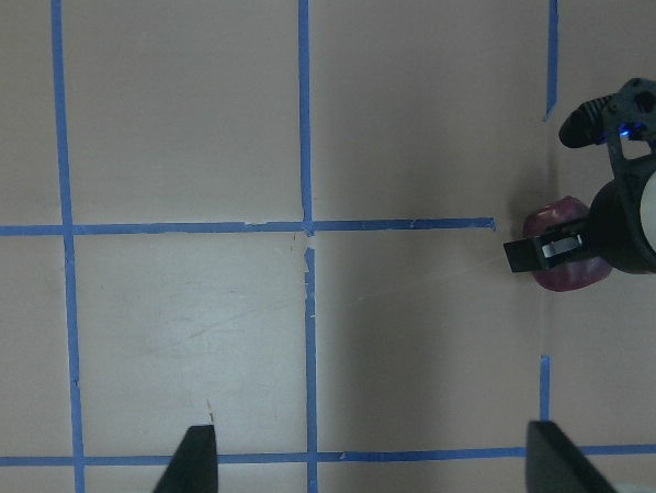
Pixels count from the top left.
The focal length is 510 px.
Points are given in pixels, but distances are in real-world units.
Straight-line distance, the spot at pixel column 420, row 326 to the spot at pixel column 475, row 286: 68 mm.
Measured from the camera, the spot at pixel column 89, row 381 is 514 mm away.
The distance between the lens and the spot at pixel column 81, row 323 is 509 mm.
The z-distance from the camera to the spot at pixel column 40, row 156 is 497 mm.
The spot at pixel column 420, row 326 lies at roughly 513 mm from the camera.
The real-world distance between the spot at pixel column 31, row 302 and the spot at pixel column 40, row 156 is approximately 145 mm.
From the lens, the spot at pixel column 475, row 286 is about 511 mm away.
